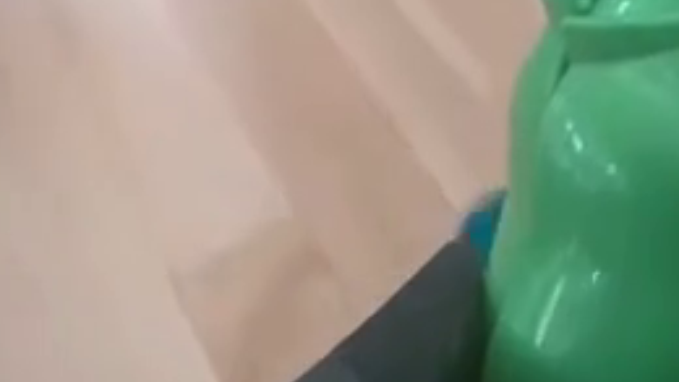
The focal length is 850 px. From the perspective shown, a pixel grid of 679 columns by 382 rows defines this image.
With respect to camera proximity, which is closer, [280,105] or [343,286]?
[343,286]

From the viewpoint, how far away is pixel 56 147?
0.354 m

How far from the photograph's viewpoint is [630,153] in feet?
0.225

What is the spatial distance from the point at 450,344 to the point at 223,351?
21.8cm

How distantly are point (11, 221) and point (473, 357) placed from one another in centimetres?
28.1

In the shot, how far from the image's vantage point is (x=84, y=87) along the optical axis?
0.372 metres

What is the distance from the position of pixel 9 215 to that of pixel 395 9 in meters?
0.171

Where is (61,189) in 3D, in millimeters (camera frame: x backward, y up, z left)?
(-340, 1, 100)

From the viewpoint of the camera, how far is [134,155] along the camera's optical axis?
0.345 metres

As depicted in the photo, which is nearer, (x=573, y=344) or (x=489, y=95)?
(x=573, y=344)

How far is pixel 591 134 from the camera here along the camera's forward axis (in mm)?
70

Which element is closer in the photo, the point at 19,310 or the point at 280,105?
the point at 19,310

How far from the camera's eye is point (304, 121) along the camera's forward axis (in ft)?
1.122

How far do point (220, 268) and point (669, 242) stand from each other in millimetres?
247

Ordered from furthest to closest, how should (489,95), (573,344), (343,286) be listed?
(489,95), (343,286), (573,344)

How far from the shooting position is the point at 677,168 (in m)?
0.067

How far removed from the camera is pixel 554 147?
7.3 cm

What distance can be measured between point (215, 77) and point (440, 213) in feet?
0.386

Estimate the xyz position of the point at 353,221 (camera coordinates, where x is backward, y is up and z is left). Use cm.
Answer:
(-31.0, -1.1, -0.7)

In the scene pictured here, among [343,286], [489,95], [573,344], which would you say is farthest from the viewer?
[489,95]

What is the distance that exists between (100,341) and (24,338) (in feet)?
0.083

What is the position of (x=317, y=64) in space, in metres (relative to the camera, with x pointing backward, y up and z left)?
(-0.360, 0.053, 0.008)

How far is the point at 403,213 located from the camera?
1.009 feet
